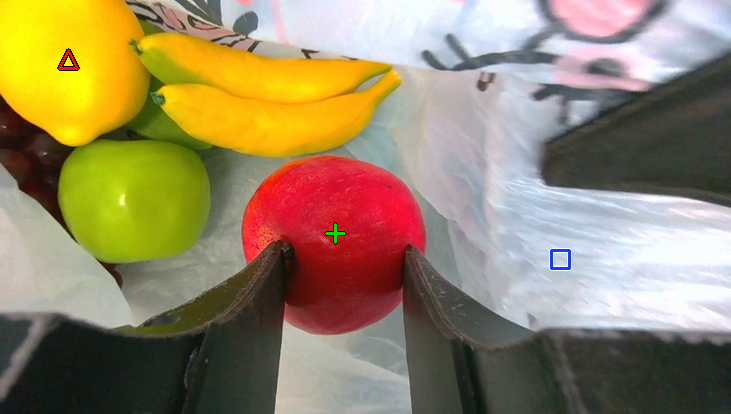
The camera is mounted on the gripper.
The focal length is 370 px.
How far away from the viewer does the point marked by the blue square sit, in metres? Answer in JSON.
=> {"estimate_m": 0.099}
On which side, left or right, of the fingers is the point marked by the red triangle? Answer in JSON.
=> {"estimate": "left"}
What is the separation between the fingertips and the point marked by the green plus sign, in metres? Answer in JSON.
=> {"estimate_m": 0.022}
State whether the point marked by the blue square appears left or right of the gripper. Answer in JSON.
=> {"estimate": "right"}
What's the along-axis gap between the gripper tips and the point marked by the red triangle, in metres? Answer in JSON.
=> {"estimate_m": 0.076}
